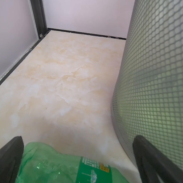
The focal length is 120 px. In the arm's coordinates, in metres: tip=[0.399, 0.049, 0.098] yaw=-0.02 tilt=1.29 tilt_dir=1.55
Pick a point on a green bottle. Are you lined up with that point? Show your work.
Green bottle: at (52, 167)
Spot straight below the gripper: (76, 157)
Error right in the picture ≈ -0.022 m
Error up in the picture ≈ -0.007 m
Picture right, in the arm's axes = (cos(yaw), sin(yaw)) = (cos(-0.02), sin(-0.02)) = (1.000, -0.020)
Picture up, in the arm's axes = (-sin(yaw), cos(yaw)) = (0.020, 1.000)
Move = error right × picture right + error up × picture up = -0.022 × (1.000, -0.020) + (-0.007) × (0.020, 1.000) = (-0.022, -0.007) m
New position = tip + move = (0.399, 0.049) + (-0.022, -0.007) = (0.377, 0.042) m
Length of the move = √((-0.022)² + (-0.007)²) = 0.023 m
Lined up (within 0.02 m)? 0.023 ≥ 0.02, so no
